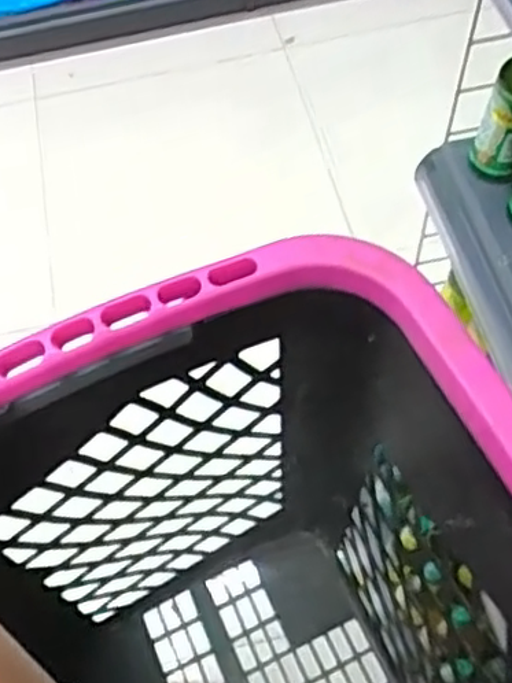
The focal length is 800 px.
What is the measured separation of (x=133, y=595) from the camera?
0.773m

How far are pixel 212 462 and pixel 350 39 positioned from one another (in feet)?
4.821

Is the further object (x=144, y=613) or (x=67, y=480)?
(x=144, y=613)

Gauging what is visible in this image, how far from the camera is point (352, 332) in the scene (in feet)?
1.708

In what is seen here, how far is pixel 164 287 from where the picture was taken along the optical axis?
1.474 feet

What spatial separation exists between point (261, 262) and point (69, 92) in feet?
4.781

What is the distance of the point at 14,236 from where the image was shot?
1.971 m

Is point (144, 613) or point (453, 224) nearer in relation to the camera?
point (453, 224)

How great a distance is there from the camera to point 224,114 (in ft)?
6.309

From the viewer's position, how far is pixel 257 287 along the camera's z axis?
0.453m

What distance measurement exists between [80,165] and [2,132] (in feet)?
0.696

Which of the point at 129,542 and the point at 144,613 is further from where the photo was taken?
the point at 144,613

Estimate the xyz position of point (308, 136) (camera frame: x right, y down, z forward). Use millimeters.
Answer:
(135, -526, 2014)

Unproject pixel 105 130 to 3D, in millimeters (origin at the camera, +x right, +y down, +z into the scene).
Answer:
(-366, -509, 1870)

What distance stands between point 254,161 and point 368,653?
1.460 m

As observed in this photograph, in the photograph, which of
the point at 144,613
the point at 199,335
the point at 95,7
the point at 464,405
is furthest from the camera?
the point at 95,7

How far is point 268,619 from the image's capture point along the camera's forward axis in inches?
31.81

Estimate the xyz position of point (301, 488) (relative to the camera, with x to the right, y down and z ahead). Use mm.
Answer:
(39, 128, 750)

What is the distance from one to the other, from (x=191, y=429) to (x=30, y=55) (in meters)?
1.511

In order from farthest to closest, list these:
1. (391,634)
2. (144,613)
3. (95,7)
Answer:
(95,7) → (144,613) → (391,634)

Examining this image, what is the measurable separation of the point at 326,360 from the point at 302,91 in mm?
1500

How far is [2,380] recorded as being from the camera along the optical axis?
0.432 metres

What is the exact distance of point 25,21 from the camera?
165.1 cm
